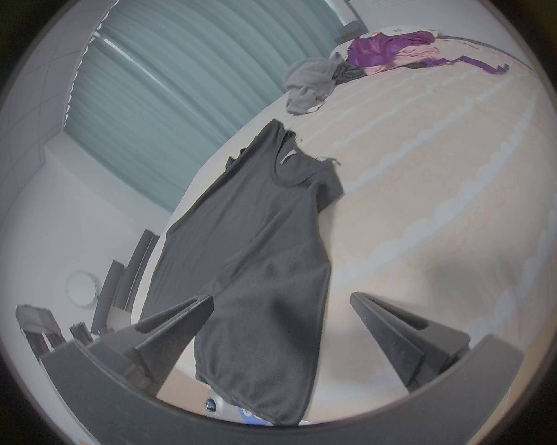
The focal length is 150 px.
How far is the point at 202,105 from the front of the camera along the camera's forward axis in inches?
45.61

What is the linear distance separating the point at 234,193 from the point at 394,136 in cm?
28.0

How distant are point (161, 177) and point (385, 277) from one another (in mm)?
2500

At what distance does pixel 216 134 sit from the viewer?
55.58 inches

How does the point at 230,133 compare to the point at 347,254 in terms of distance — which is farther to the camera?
the point at 230,133

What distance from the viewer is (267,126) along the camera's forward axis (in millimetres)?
323

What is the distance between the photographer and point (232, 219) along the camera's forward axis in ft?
0.804

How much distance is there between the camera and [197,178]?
3.312ft

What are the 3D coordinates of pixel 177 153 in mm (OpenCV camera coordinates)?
(-1225, -844, 1528)

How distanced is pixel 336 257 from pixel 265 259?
7.2 cm

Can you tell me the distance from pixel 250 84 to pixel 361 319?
169.3 cm

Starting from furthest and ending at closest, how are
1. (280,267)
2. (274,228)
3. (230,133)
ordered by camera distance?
(230,133) > (274,228) > (280,267)

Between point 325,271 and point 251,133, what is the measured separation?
0.711 metres

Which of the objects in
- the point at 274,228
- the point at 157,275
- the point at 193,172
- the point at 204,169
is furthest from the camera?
the point at 193,172

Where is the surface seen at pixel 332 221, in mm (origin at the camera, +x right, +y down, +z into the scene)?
(50, -1, 135)

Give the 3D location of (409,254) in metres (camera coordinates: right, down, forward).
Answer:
(0.088, 0.022, 0.080)

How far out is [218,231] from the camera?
257 mm

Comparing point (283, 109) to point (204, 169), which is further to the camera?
point (204, 169)

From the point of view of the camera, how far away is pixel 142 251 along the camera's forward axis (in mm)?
1637

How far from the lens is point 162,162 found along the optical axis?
159.0cm

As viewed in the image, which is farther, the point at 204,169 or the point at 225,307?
the point at 204,169

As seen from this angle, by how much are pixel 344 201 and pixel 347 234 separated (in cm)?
3.6

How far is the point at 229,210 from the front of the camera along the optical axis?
10.64 inches
